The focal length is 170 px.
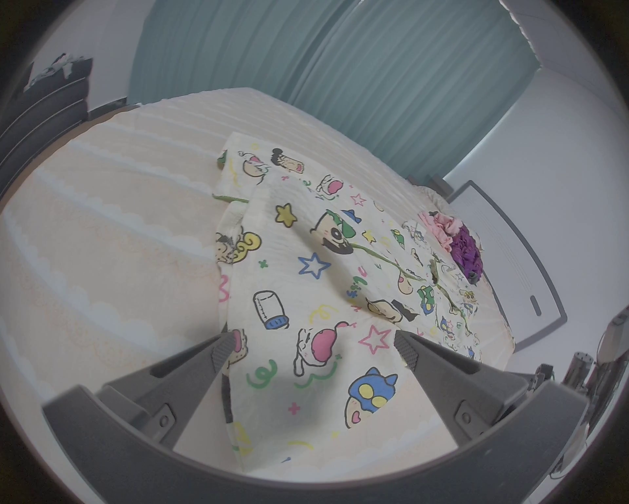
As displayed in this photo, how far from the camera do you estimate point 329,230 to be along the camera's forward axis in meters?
0.13

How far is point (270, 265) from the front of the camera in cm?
14.1

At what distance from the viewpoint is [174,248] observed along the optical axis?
113 mm

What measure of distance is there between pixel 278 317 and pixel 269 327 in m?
0.01

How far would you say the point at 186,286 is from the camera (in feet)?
0.33

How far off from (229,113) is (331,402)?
57.9cm

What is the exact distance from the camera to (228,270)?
124mm

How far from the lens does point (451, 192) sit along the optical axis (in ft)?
4.77

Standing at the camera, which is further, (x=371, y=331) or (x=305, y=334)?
(x=371, y=331)

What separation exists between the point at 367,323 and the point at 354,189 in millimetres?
232

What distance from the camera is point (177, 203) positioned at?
0.14 meters

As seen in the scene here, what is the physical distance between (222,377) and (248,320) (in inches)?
1.64

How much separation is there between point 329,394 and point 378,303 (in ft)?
0.27

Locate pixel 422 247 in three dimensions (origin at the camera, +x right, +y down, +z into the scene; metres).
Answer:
(0.256, -0.010, 0.361)

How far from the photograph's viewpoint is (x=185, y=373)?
0.05 m

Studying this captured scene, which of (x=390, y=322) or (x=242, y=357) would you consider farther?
(x=390, y=322)

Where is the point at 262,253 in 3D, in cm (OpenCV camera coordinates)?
(-4.4, 0.1, 14.3)

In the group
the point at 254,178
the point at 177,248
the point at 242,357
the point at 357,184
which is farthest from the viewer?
the point at 357,184

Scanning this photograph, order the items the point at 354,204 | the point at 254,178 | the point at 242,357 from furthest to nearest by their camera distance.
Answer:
the point at 354,204 > the point at 254,178 > the point at 242,357

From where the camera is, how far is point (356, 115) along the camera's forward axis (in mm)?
1144

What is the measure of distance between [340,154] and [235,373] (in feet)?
2.12

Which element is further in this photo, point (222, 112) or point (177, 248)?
point (222, 112)

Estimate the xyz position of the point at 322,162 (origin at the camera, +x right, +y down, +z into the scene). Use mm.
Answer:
(21, -223, 396)
